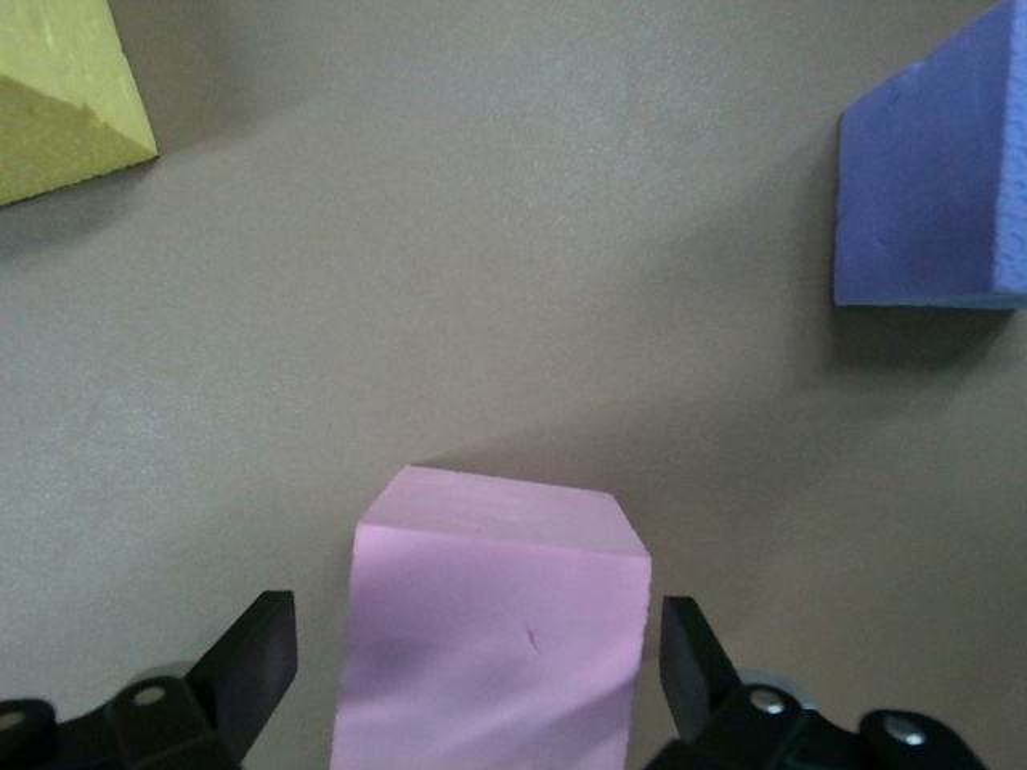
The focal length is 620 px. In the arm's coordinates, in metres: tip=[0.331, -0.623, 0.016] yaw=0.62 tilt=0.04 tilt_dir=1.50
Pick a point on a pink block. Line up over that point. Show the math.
Pink block: at (493, 636)
Going straight down, the gripper lands at: (479, 627)
Gap right in the picture ≈ 0.005 m
Gap up in the picture ≈ 0.015 m
Picture right, in the arm's axes = (cos(yaw), sin(yaw)) = (cos(0.62), sin(0.62)) = (0.814, 0.581)
Picture up, in the arm's axes = (-sin(yaw), cos(yaw)) = (-0.581, 0.814)
Move = gap right × picture right + gap up × picture up = 0.005 × (0.814, 0.581) + 0.015 × (-0.581, 0.814) = (-0.005, 0.015) m
New position = tip + move = (0.331, -0.623) + (-0.005, 0.015) = (0.326, -0.608) m
Length of the move = √((-0.005)² + 0.015²) = 0.016 m
Lined up before the move (within 0.02 m)? 0.016 < 0.02, so yes
